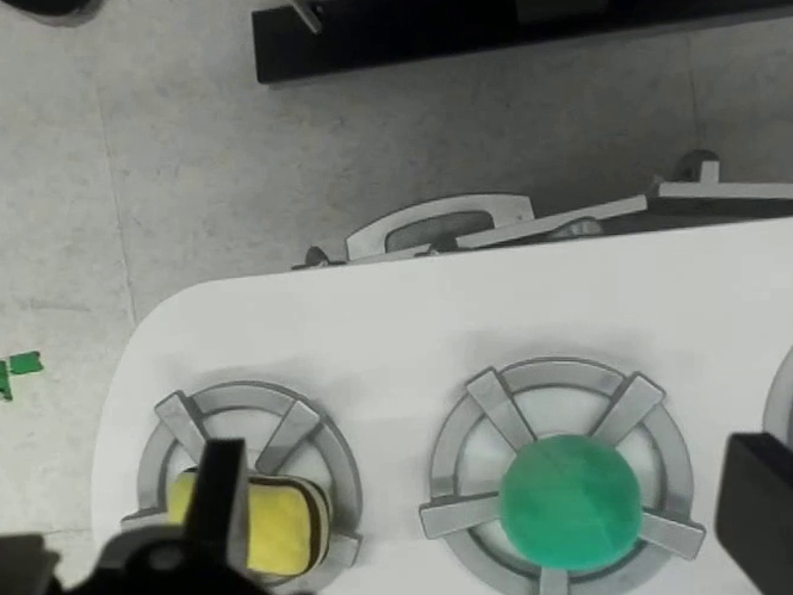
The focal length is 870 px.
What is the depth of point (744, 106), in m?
0.837
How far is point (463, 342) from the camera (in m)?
0.485
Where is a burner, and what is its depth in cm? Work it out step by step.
Position in the image: (551, 397)
Opposite edges: (446, 543), (671, 419)
Size in pixels = sqrt((671 - 446)**2 + (543 - 419)**2) = 257 px
Real size ~ 13.7 cm
Distance = focal length * real size / size in pixels = 870 * 13.7 / 257 = 46.4 cm
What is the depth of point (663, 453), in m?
0.460
